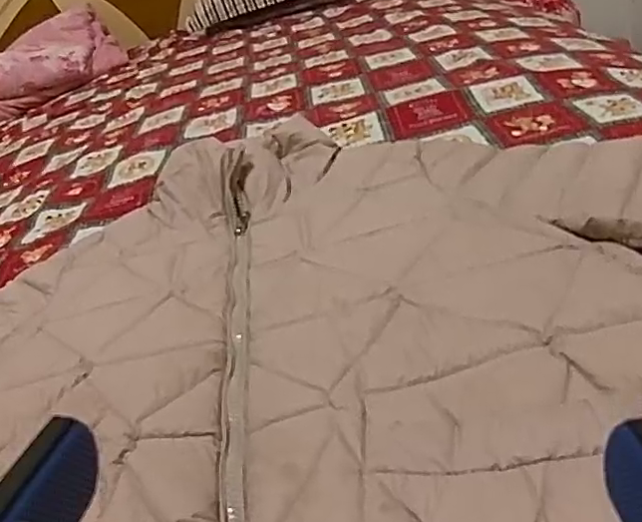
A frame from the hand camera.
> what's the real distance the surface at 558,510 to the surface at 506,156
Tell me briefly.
~33.8 centimeters
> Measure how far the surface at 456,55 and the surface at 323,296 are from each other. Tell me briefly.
approx 58.1 centimeters
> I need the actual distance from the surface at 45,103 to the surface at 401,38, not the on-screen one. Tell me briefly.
It's about 95.9 centimeters.
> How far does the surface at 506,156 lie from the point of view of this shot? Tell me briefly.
Looks like 48.3 centimeters.
